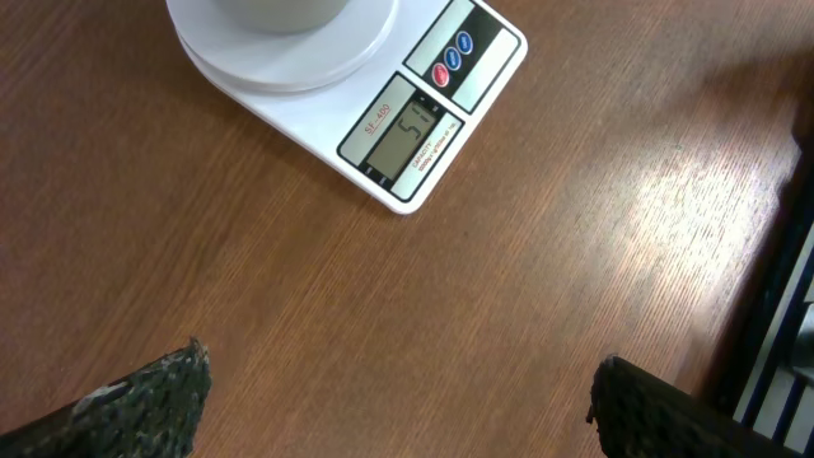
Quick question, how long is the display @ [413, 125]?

5.0 cm

